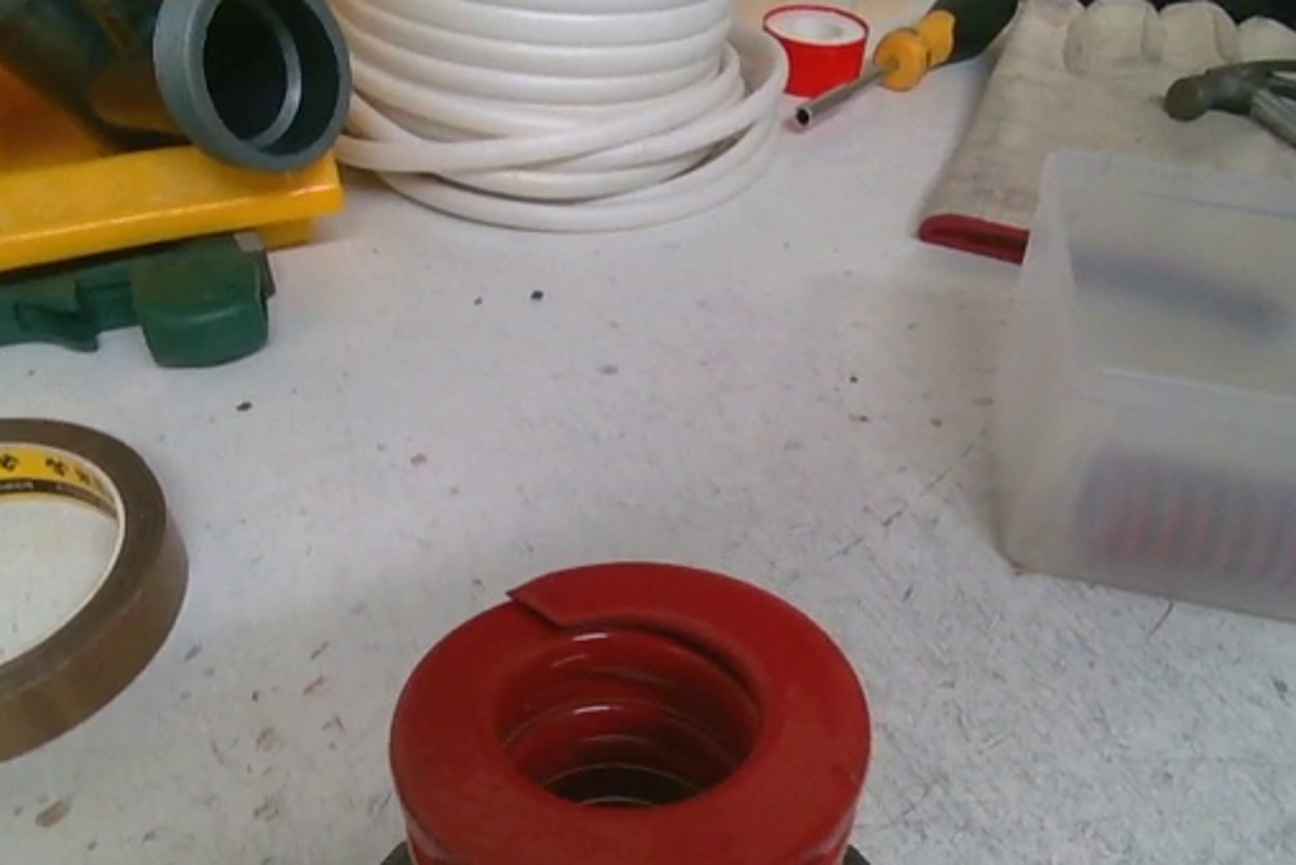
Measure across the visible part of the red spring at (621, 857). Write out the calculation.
True size ≈ 3.0 cm
Edge pixels: (414, 857), (840, 857)
Apparent size = 840 - 414 = 426 px
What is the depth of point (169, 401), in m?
0.301
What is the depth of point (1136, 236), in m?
0.299
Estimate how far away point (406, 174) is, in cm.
37.5
